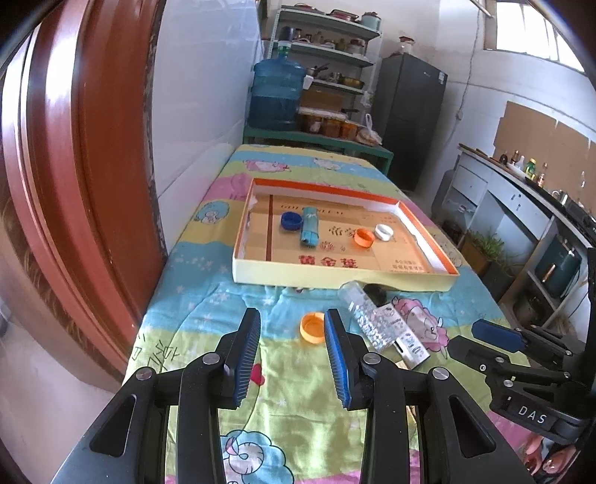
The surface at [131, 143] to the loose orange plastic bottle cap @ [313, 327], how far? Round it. About 23 cm
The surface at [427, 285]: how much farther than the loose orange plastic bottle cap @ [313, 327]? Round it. About 6 cm
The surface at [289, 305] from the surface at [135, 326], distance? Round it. About 17 cm
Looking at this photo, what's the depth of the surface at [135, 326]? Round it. About 19 cm
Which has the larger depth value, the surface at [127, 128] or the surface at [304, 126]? The surface at [304, 126]
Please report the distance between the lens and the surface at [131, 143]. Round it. About 14 cm
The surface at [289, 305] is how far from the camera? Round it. About 23 cm
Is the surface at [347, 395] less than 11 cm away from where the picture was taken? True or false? True
